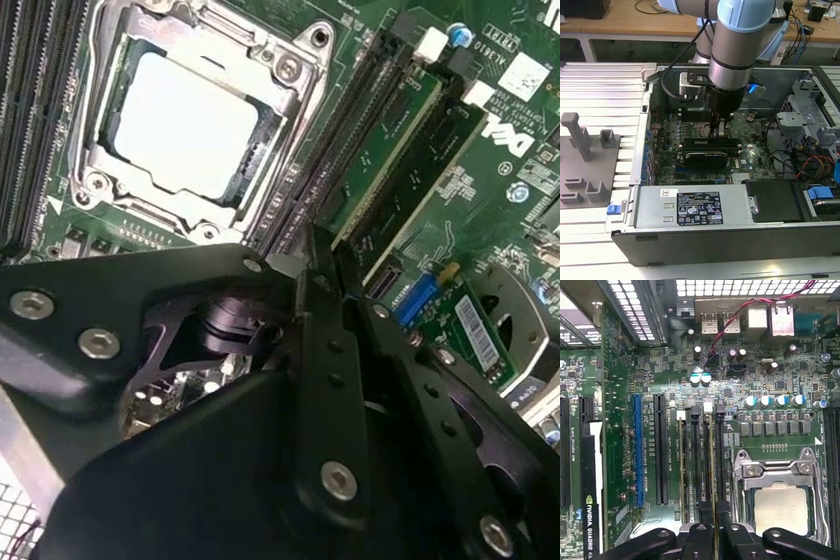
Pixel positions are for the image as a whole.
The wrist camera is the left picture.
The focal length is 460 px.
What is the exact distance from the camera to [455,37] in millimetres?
142

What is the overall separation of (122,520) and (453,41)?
0.508ft

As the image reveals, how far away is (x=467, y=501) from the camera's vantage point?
2.73 inches

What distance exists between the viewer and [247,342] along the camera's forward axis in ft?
0.369

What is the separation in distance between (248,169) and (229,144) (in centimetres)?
1.2

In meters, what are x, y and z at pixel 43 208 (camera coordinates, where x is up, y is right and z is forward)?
(0.030, -0.098, 0.191)

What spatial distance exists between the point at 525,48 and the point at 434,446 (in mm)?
138

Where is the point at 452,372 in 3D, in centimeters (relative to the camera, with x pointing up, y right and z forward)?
(-2.3, 4.2, 11.2)

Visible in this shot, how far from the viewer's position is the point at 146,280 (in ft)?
0.295

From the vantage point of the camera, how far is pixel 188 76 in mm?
153

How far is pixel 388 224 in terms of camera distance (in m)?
0.159

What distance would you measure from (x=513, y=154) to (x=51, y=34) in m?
0.167

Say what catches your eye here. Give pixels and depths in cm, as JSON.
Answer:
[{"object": "motherboard", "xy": [475, 198], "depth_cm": 17.8}]

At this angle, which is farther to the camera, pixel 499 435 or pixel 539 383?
pixel 539 383

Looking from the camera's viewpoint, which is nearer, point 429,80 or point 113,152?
point 429,80

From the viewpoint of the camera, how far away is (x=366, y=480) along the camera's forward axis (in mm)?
65

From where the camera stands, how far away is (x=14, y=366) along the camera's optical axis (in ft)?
0.218

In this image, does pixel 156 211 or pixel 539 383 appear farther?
pixel 156 211
